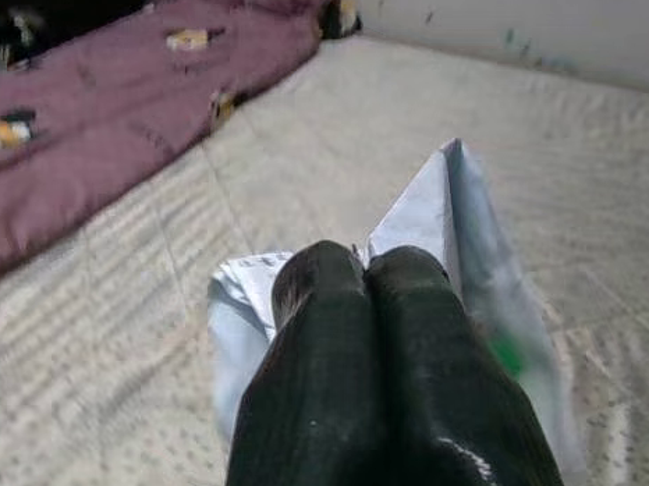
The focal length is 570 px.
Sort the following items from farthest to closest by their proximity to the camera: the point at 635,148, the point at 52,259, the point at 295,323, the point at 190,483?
1. the point at 635,148
2. the point at 52,259
3. the point at 190,483
4. the point at 295,323

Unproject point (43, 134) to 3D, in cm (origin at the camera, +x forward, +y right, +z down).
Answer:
(86.2, -43.1, -16.6)

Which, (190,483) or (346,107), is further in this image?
(346,107)

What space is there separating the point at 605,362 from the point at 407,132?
515 millimetres

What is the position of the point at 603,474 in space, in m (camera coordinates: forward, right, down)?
(0.481, 0.237, 0.196)

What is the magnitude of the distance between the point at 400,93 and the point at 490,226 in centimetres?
100.4

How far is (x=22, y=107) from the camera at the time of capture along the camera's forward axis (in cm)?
94.4

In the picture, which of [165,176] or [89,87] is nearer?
[165,176]

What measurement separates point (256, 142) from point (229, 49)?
1.144ft

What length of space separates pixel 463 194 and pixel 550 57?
1240mm

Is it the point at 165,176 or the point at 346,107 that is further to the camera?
the point at 346,107

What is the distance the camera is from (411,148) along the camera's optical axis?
921mm

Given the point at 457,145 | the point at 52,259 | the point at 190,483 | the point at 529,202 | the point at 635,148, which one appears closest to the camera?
the point at 457,145

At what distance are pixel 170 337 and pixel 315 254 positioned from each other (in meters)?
0.521

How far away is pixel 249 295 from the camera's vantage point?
0.398ft

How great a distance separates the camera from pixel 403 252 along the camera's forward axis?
103 mm

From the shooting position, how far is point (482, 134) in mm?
971

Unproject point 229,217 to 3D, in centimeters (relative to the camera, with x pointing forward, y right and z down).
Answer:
(75.5, -12.7, -3.3)

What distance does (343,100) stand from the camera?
3.470 ft

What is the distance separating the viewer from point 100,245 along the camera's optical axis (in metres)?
0.699

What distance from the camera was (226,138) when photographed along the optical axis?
92.7 centimetres

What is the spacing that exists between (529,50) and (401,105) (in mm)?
385

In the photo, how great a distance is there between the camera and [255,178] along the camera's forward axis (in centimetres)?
83.3
